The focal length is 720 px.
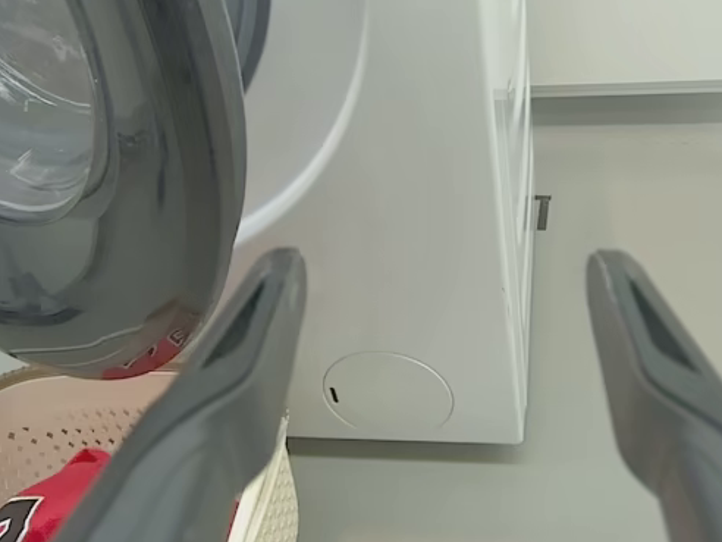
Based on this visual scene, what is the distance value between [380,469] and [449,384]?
0.125 m

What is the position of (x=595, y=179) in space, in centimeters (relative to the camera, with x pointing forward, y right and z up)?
(96.1, 32.0, 12.4)

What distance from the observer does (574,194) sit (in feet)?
3.094

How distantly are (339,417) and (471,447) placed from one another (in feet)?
0.405

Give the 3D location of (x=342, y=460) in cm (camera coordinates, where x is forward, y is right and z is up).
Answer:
(65.8, -1.6, -17.2)

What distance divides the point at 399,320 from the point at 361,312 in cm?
2.9

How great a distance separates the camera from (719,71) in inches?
37.87

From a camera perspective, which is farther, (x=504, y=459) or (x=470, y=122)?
(x=504, y=459)

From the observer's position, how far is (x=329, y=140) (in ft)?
1.544

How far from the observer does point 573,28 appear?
38.74 inches

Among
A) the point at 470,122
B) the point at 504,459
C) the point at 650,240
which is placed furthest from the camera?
the point at 650,240

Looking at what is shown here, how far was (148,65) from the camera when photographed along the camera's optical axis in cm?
27.4

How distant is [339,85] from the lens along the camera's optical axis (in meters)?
0.457

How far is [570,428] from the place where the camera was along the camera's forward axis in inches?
25.09

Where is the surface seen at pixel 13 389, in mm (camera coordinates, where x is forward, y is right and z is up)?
(600, -278, -96)

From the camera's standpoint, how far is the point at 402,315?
1.759ft

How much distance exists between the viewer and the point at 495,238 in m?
0.480

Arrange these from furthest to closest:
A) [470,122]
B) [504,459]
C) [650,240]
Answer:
[650,240] > [504,459] > [470,122]

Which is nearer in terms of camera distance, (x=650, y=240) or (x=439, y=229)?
(x=439, y=229)

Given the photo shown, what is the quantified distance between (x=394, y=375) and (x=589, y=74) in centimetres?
64.7

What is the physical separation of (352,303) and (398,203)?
96 millimetres

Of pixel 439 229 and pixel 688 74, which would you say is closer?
pixel 439 229

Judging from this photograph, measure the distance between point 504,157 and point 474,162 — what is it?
49 mm
